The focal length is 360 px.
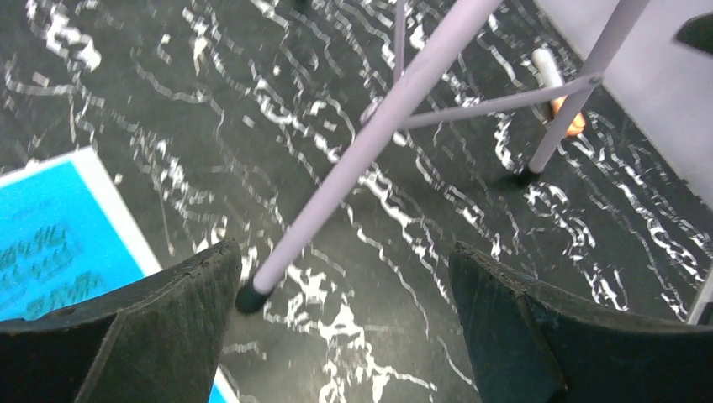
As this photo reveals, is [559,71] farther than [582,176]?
Yes

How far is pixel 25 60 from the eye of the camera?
25.0cm

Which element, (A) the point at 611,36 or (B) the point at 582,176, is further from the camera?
(B) the point at 582,176

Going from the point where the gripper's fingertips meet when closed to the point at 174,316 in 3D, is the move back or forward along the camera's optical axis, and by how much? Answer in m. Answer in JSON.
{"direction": "back", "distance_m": 0.056}

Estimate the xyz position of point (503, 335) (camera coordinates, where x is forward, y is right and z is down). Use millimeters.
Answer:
(97, 41, 35)

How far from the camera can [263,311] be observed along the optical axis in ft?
0.82

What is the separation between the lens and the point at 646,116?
0.52 metres

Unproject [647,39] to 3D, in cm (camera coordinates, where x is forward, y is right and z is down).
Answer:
(48.1, 39.9, -22.1)

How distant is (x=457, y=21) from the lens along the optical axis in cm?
13.1

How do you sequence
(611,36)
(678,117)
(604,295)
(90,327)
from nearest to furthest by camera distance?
(90,327) < (611,36) < (604,295) < (678,117)

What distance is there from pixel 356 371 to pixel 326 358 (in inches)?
0.93

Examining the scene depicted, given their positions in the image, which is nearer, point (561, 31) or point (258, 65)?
point (258, 65)

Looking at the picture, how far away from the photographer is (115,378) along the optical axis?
70 millimetres

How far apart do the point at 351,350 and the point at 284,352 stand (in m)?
0.05

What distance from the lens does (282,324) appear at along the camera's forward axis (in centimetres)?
25.0

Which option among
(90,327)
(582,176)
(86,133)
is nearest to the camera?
(90,327)

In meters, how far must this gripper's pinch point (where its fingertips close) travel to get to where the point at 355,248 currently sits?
0.14

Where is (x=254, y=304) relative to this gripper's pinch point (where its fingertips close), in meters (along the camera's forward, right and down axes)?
(0.094, -0.062, 0.049)

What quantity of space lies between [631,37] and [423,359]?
525mm

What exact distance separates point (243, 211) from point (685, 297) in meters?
0.49

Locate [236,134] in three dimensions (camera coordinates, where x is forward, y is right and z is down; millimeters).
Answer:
(285, -89, -55)

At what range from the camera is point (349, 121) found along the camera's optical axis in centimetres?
32.6

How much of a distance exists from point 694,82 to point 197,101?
1.974 ft

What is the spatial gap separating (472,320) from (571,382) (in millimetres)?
52

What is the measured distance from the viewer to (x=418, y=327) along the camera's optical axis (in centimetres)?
28.4

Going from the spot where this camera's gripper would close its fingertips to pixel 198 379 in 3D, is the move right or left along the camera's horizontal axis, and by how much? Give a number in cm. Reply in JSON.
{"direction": "left", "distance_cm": 4.3}

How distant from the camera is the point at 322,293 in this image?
0.27 metres
